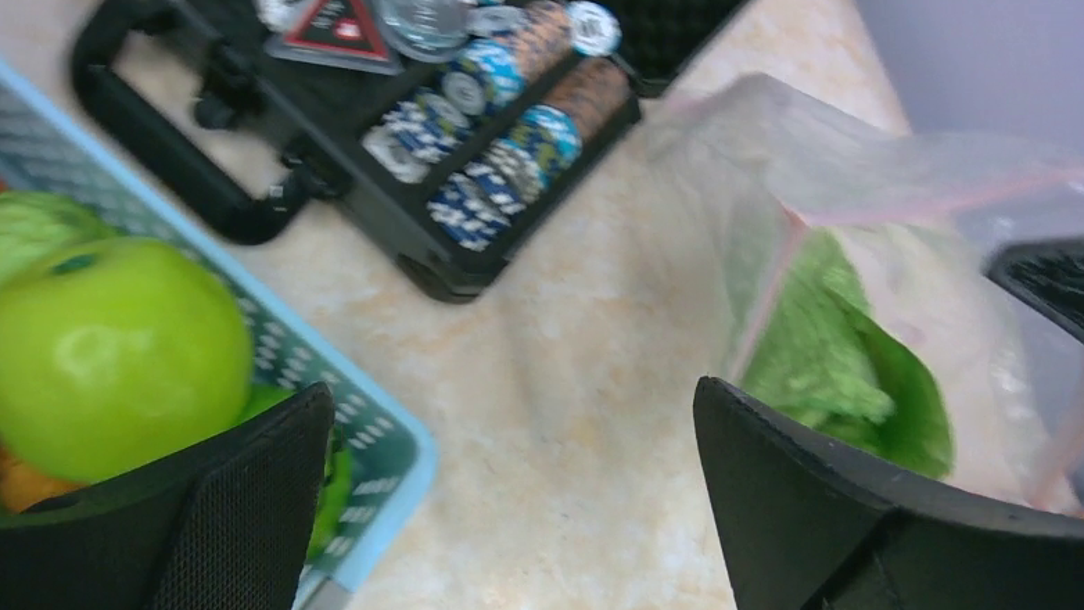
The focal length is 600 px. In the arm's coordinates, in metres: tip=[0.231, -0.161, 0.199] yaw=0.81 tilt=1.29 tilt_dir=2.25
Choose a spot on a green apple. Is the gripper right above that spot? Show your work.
Green apple: at (112, 355)
Going straight down, the gripper lands at: (396, 459)
Offset right in the picture ≈ -0.099 m
Offset up in the picture ≈ 0.017 m
Picture right, in the arm's axes = (cos(yaw), sin(yaw)) = (cos(0.81), sin(0.81)) = (0.689, 0.724)
Picture up, in the arm's axes = (-sin(yaw), cos(yaw)) = (-0.724, 0.689)
Move = offset right · picture right + offset up · picture up = -0.099 · (0.689, 0.724) + 0.017 · (-0.724, 0.689) = (-0.081, -0.060) m
Goal = tip + move = (0.231, -0.161) + (-0.081, -0.060) = (0.150, -0.221) m
Length of the move = √((-0.081)² + (-0.060)²) = 0.101 m
Lined up (within 0.02 m)? 0.101 ≥ 0.02, so no
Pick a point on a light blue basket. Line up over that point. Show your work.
Light blue basket: at (31, 144)
Going straight down, the gripper lands at: (396, 459)
Offset right in the picture ≈ -0.160 m
Offset up in the picture ≈ 0.120 m
Picture right, in the arm's axes = (cos(yaw), sin(yaw)) = (cos(0.81), sin(0.81)) = (0.689, 0.724)
Picture up, in the arm's axes = (-sin(yaw), cos(yaw)) = (-0.724, 0.689)
Move = offset right · picture right + offset up · picture up = -0.160 · (0.689, 0.724) + 0.120 · (-0.724, 0.689) = (-0.197, -0.033) m
Goal = tip + move = (0.231, -0.161) + (-0.197, -0.033) = (0.034, -0.194) m
Length of the move = √((-0.197)² + (-0.033)²) = 0.200 m
Already lined up (within 0.02 m)? 0.200 ≥ 0.02, so no
